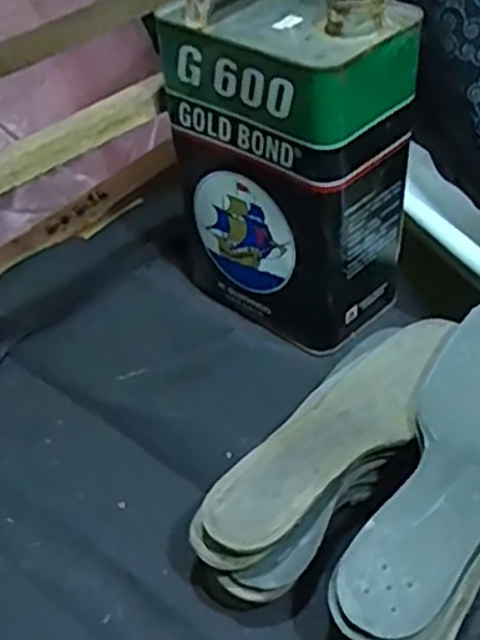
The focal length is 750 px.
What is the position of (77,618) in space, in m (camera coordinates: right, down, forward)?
(-0.105, 0.193, 0.471)

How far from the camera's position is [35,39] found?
0.693 meters

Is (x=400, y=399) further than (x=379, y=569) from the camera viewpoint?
Yes

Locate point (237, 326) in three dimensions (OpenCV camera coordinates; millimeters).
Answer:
(-2, 6, 653)

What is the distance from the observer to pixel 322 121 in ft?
1.565

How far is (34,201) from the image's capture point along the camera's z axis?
42.50 inches

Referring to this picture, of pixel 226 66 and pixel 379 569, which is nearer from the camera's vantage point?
pixel 379 569

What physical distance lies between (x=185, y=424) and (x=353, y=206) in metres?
0.209

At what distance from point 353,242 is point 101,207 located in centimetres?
32.5

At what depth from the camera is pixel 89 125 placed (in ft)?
1.842

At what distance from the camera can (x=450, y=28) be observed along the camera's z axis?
678mm

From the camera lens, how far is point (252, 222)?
585mm

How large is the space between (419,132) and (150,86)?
0.295m

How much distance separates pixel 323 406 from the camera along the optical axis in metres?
0.511

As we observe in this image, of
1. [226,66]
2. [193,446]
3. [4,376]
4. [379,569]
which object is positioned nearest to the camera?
[379,569]

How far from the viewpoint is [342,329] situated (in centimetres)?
61.1

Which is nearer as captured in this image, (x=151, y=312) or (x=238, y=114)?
(x=238, y=114)

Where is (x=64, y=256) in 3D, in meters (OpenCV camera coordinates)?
(-0.173, -0.062, 0.748)

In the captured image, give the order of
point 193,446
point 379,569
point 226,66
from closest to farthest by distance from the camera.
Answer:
point 379,569 → point 226,66 → point 193,446

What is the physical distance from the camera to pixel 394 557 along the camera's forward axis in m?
0.409

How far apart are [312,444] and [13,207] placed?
73.7cm

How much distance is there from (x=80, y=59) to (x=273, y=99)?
567 mm

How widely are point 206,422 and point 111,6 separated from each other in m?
0.438
